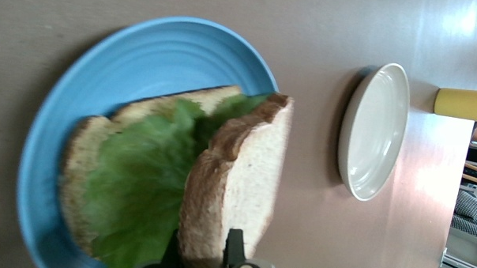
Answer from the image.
Which horizontal and vertical shift centers the end effector on the bread slice at pixel [233, 181]? Reply in plain English. 1 centimetre right and 4 centimetres up, then it's aligned.
Estimate how much forward motion is left before the fingertips draw even with the blue plate at pixel [170, 54]. Reply in plain English. Roughly 5 centimetres ahead of the tips.
Is the blue plate at pixel [170, 54] left or right of the robot hand? Reply in plain English. Pretty sure it's left.
Looking at the wrist camera feed, what's the up/down separation between the blue plate at pixel [170, 54] and the gripper's pointing line? Reply in plain English. The blue plate at pixel [170, 54] is 11 centimetres up.
